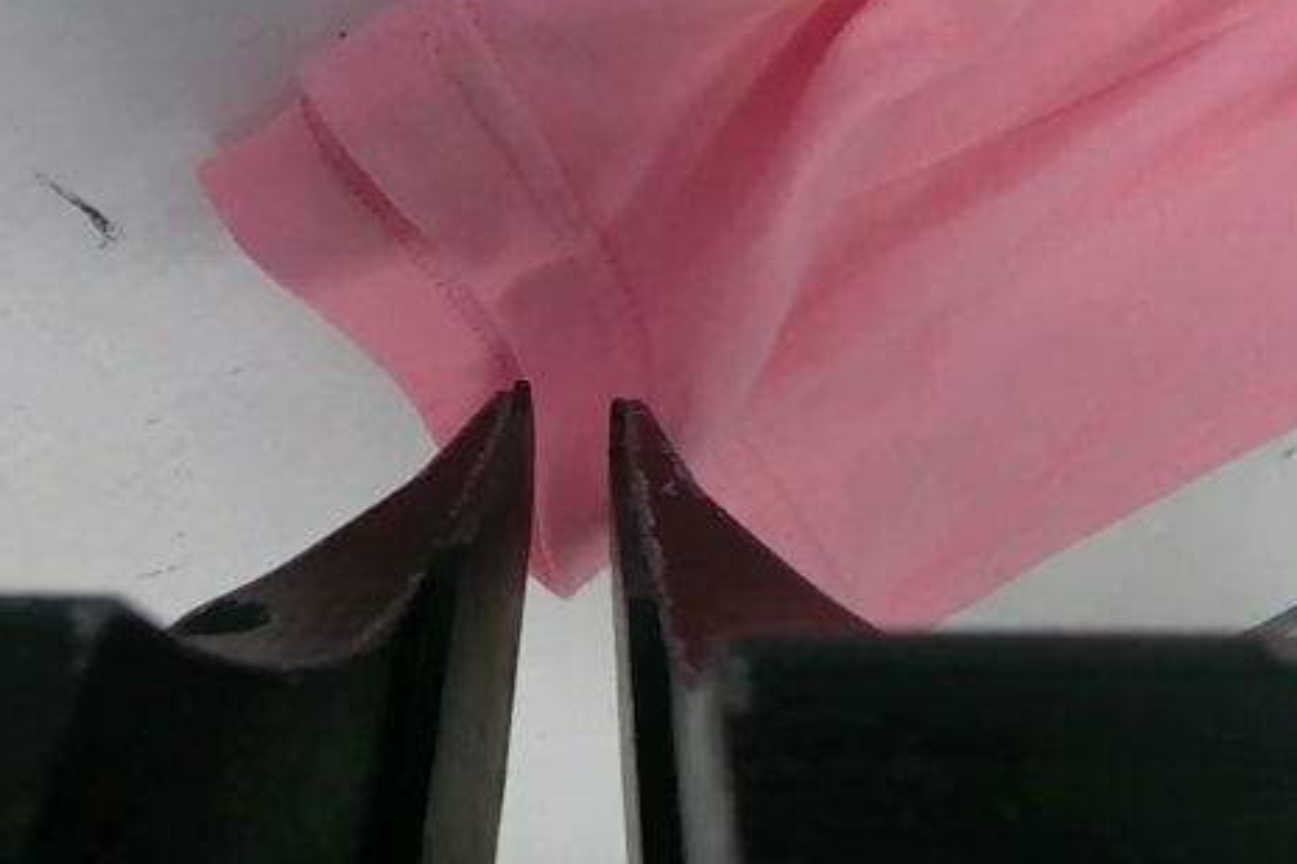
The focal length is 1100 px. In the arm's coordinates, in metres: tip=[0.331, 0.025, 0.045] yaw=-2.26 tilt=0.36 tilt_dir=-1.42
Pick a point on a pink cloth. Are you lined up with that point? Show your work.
Pink cloth: at (993, 121)
Going straight down, the gripper lands at: (526, 280)
Offset right in the image ~ 0.082 m
Offset up in the image ~ 0.017 m
Image right, in the arm's axes = (cos(yaw), sin(yaw)) = (cos(-2.26), sin(-2.26)) = (-0.636, -0.772)
Image up, in the arm's axes = (-sin(yaw), cos(yaw)) = (0.772, -0.636)
Move = offset right * image right + offset up * image up = 0.082 * (-0.636, -0.772) + 0.017 * (0.772, -0.636) = (-0.039, -0.074) m
New position = tip + move = (0.331, 0.025) + (-0.039, -0.074) = (0.292, -0.049) m
Distance to move = sqrt((-0.039)**2 + (-0.074)**2) = 0.084 m
Lined up (within 0.02 m)? 0.084 >= 0.02, so no
